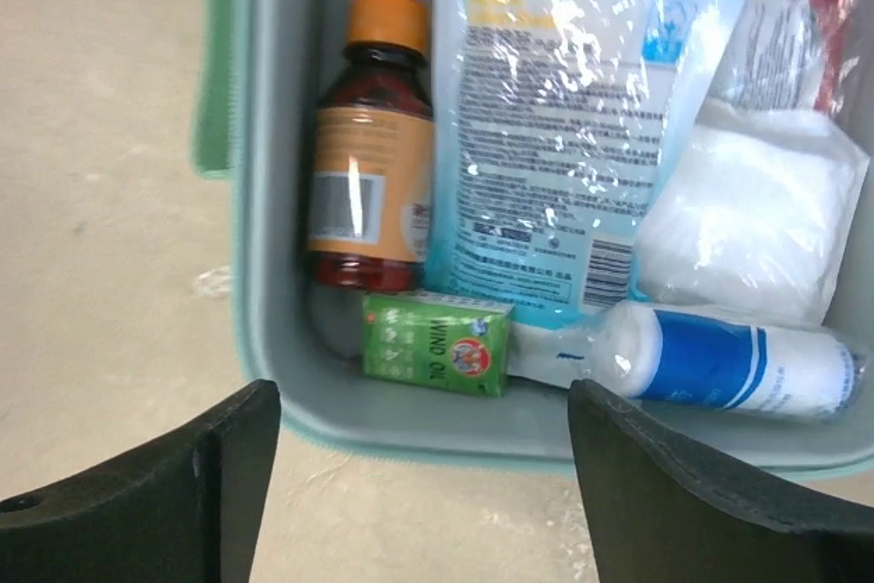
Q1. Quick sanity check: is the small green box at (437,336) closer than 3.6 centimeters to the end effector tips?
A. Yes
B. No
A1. B

